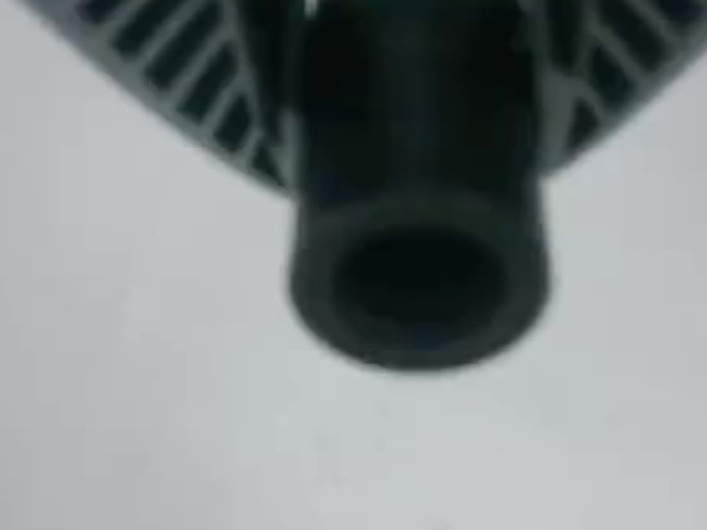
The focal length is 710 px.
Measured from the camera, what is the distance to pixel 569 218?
0.668ft

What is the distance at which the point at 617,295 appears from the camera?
0.680ft

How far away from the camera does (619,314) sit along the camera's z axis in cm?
20.8

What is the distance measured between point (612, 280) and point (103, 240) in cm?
14.7

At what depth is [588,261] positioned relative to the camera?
20.6cm

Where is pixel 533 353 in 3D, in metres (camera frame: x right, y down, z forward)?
(0.054, 0.026, 0.211)

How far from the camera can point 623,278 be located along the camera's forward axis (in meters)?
0.206

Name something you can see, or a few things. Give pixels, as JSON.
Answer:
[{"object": "dark sleeve", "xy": [422, 284]}]

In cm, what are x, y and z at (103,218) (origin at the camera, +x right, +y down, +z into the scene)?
(-7.0, -1.3, 20.6)

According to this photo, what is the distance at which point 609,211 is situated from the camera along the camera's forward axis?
0.666ft

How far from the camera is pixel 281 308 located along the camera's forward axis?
210 mm

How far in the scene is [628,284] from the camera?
20.7cm
